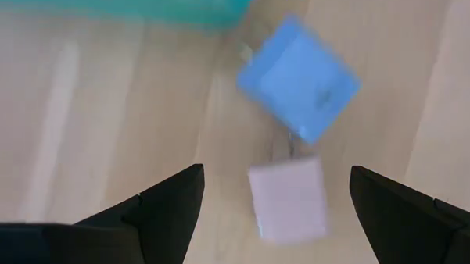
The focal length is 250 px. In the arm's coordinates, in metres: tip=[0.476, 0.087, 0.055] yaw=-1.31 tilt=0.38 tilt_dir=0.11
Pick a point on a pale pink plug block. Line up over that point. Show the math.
Pale pink plug block: at (287, 187)
Spot straight below the gripper: (264, 164)
Offset right in the picture: about 0.012 m
Offset up in the picture: about -0.013 m
Picture right, in the arm's axes = (cos(yaw), sin(yaw)) = (cos(-1.31), sin(-1.31)) = (0.258, -0.966)
Picture up, in the arm's axes = (-sin(yaw), cos(yaw)) = (0.966, 0.258)
Move = offset right * picture right + offset up * picture up = 0.012 * (0.258, -0.966) + (-0.013) * (0.966, 0.258) = (-0.009, -0.015) m
Goal = tip + move = (0.476, 0.087) + (-0.009, -0.015) = (0.467, 0.072) m
Length of the move = sqrt((-0.009)^2 + (-0.015)^2) = 0.017 m
Lined up before the move (within 0.02 m)? 0.017 < 0.02, so yes
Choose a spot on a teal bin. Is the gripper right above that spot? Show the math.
Teal bin: at (207, 8)
Spot straight below the gripper: (264, 164)
Offset right in the picture: about -0.036 m
Offset up in the picture: about 0.100 m
Picture right, in the arm's axes = (cos(yaw), sin(yaw)) = (cos(-1.31), sin(-1.31)) = (0.258, -0.966)
Picture up, in the arm's axes = (-sin(yaw), cos(yaw)) = (0.966, 0.258)
Move = offset right * picture right + offset up * picture up = -0.036 * (0.258, -0.966) + 0.100 * (0.966, 0.258) = (0.087, 0.061) m
Goal = tip + move = (0.476, 0.087) + (0.087, 0.061) = (0.563, 0.148) m
Length of the move = sqrt(0.087^2 + 0.061^2) = 0.106 m
Lined up (within 0.02 m)? 0.106 >= 0.02, so no
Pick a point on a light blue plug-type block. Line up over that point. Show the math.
Light blue plug-type block: at (295, 77)
Spot straight below the gripper: (264, 164)
Offset right in the picture: about 0.016 m
Offset up in the picture: about 0.049 m
Picture right, in the arm's axes = (cos(yaw), sin(yaw)) = (cos(-1.31), sin(-1.31)) = (0.258, -0.966)
Picture up, in the arm's axes = (-sin(yaw), cos(yaw)) = (0.966, 0.258)
Move = offset right * picture right + offset up * picture up = 0.016 * (0.258, -0.966) + 0.049 * (0.966, 0.258) = (0.051, -0.003) m
Goal = tip + move = (0.476, 0.087) + (0.051, -0.003) = (0.527, 0.084) m
Length of the move = sqrt(0.051^2 + (-0.003)^2) = 0.051 m
Lined up before the move (within 0.02 m)? 0.051 >= 0.02, so no
